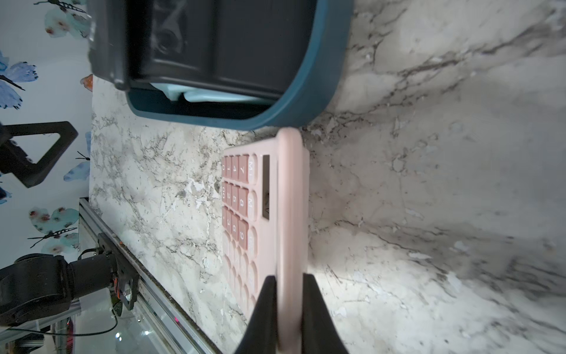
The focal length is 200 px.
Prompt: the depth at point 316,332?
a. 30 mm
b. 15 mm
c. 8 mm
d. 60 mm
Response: d.

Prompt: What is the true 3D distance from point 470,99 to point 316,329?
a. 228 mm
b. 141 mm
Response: b.

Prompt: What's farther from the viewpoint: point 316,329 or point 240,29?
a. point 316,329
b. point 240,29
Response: b.

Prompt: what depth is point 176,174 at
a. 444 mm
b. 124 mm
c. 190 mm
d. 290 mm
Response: d.

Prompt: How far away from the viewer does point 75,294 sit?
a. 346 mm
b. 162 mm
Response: a.

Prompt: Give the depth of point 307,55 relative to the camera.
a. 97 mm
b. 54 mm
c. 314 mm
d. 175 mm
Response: a.

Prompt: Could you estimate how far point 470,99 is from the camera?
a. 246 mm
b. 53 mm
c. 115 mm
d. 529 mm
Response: c.

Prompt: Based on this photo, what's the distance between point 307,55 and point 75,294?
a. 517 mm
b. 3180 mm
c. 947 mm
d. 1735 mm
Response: a.

